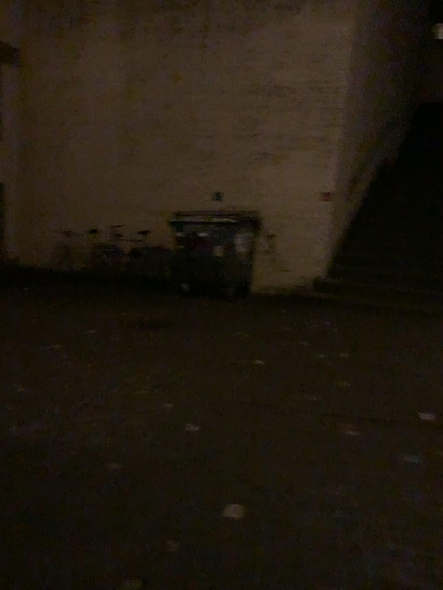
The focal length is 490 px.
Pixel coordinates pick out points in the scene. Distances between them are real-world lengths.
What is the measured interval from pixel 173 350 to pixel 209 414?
4.92ft

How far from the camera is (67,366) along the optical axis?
14.0ft

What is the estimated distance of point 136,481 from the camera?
98.7 inches

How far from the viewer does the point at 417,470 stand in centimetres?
277

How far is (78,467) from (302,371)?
2.34m

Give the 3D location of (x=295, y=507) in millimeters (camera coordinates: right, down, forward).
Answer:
(359, 1050, 2352)

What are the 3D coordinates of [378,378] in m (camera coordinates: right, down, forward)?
(1.37, 0.78, 4.26)

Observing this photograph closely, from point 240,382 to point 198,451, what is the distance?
4.23ft

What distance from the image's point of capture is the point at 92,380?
13.1ft

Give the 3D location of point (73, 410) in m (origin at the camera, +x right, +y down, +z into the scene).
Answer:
(-1.02, 0.84, 3.39)

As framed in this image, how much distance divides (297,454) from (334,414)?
2.39ft

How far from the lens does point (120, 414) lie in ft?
11.0

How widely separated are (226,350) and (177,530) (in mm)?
2827

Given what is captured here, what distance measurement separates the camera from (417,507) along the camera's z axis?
240 cm

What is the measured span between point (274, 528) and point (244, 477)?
44 centimetres

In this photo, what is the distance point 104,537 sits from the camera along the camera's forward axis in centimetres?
206

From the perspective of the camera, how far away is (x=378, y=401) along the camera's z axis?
3.80 m

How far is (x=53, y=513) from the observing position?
2.21 meters
